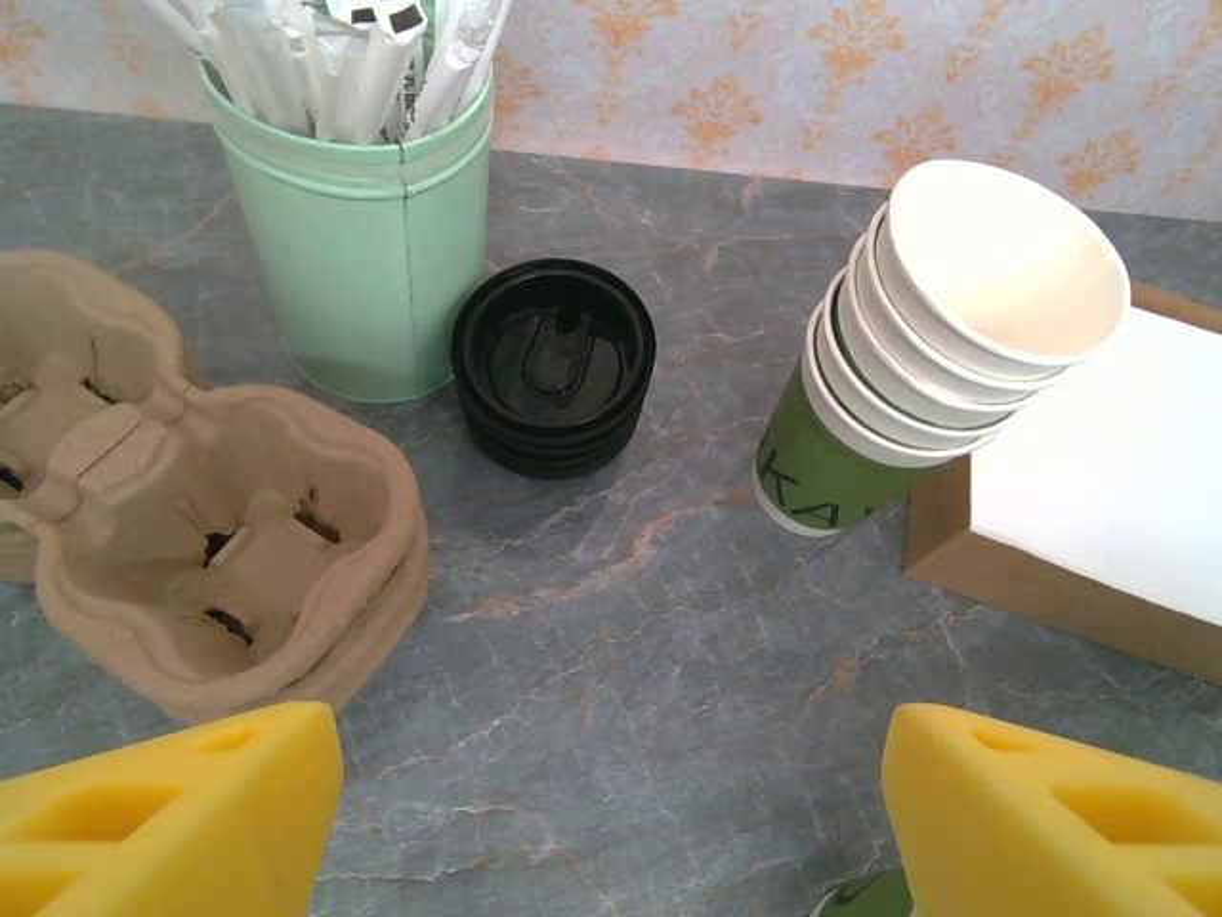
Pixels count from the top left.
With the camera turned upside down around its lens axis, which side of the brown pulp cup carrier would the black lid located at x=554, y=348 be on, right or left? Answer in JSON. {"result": "left"}
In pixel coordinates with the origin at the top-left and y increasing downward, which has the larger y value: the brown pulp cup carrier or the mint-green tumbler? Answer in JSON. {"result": "the brown pulp cup carrier"}
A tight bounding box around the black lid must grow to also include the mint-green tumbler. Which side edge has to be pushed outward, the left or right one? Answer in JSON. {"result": "left"}
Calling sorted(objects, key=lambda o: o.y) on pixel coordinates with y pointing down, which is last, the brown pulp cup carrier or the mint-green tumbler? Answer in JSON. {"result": "the brown pulp cup carrier"}
